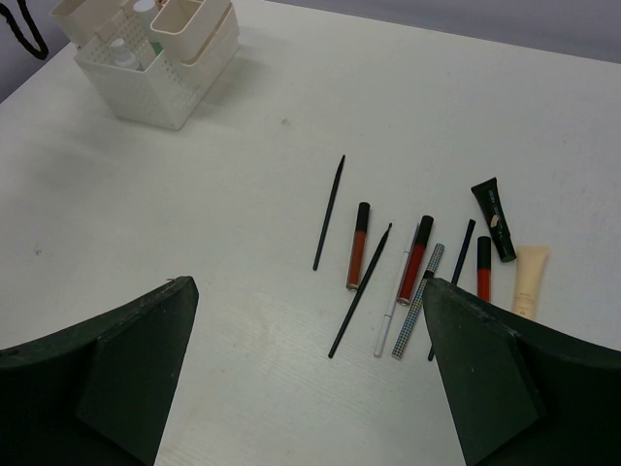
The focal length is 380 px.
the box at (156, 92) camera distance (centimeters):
48.2
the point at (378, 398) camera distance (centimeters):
34.2
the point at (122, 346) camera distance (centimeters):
9.3
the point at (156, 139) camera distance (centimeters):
54.0
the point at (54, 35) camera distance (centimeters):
69.0
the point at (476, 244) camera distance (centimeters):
40.4
